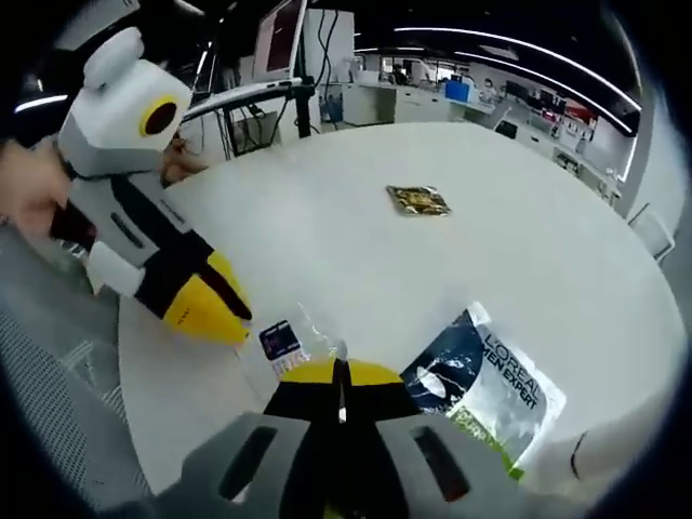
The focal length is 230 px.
Query: Is the surface at 202,309 located more distant from the camera compared to the surface at 164,324?
Result: Nope
Query: What distance separates the surface at 502,345 from the camera?
Result: 0.120 m
Query: Give the depth of the surface at 377,345 relative to the camera.
Result: 0.132 m
Query: If you measured from the camera, would the surface at 201,387 or the surface at 418,98 be closer?
Result: The surface at 201,387
